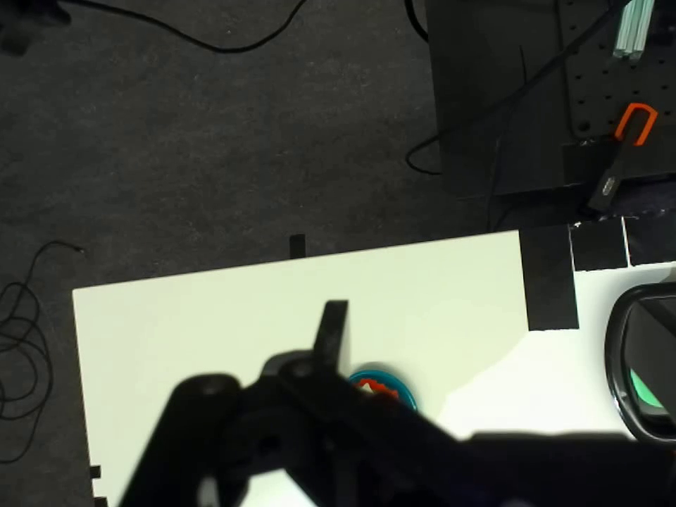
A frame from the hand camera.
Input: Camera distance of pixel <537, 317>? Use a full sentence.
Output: In this image, the depth of pixel <537, 317> is roughly 53 cm.
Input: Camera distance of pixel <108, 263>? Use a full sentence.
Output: The camera is separated from pixel <108, 263> by 185 cm.
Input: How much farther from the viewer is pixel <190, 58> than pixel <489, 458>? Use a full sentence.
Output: The extra depth of pixel <190, 58> over pixel <489, 458> is 164 cm.
